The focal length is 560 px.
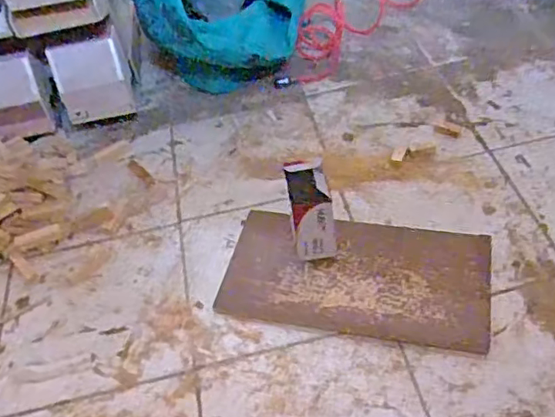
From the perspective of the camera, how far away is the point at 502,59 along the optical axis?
1.22 meters

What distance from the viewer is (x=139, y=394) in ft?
2.68

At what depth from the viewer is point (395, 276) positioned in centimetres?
87.1

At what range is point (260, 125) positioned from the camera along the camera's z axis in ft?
3.93

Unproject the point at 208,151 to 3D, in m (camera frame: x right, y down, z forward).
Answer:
(-0.141, -0.116, 1.163)

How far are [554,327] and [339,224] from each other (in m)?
0.36

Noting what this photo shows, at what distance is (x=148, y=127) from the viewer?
1.24 metres

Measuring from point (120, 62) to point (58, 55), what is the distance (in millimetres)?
117

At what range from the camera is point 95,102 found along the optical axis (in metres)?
1.19

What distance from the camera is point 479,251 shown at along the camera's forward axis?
34.43 inches

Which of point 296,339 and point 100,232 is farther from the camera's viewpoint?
point 100,232

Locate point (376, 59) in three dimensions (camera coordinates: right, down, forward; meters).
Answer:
(0.228, -0.342, 1.277)

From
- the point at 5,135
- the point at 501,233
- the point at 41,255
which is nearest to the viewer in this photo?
the point at 501,233

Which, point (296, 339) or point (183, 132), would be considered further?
point (183, 132)

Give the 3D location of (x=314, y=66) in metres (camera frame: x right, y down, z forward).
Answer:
(0.087, -0.326, 1.292)

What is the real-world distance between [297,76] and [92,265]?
24.21 inches

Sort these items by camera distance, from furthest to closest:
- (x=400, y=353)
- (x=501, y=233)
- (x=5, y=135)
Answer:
(x=5, y=135) > (x=501, y=233) > (x=400, y=353)

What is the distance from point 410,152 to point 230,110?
1.372ft

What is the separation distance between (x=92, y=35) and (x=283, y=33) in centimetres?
40.3

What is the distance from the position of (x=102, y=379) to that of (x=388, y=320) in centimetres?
43.0

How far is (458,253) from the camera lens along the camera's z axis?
869mm

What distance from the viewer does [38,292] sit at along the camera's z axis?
3.185 ft

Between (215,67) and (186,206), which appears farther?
(215,67)
